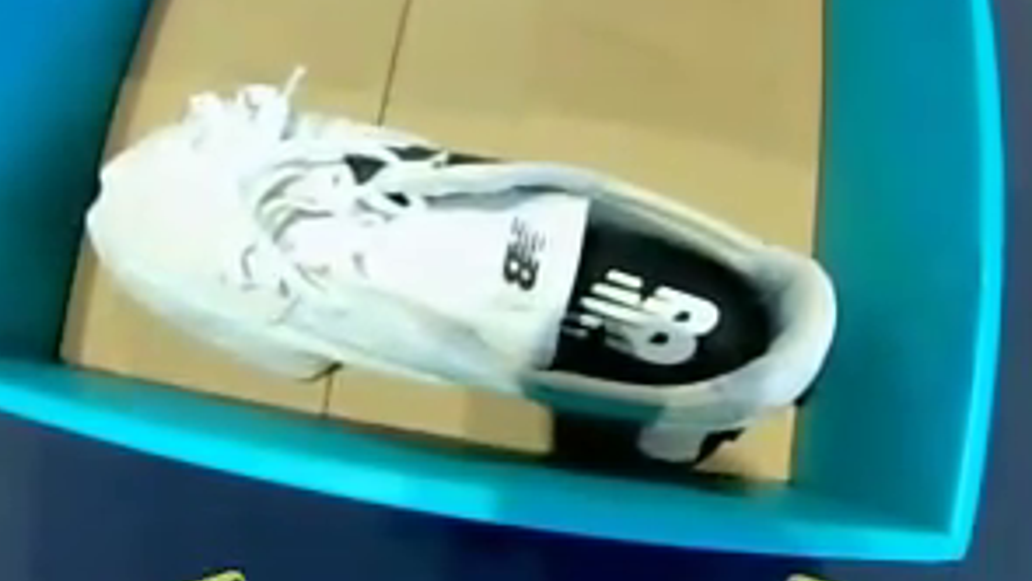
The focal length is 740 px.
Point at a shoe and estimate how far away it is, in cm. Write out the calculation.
Location: (302, 239)
Endpoints: (427, 379), (496, 162)
Size in pixels = √((496 − 427)² + (379 − 162)²) = 228 px
Physical size ≈ 7.2 cm
Distance = focal length × physical size ÷ size in pixels = 740 × 7.2 ÷ 228 = 23.4 cm
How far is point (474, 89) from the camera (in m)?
0.332
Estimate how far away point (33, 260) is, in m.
0.285
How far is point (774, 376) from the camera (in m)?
0.205
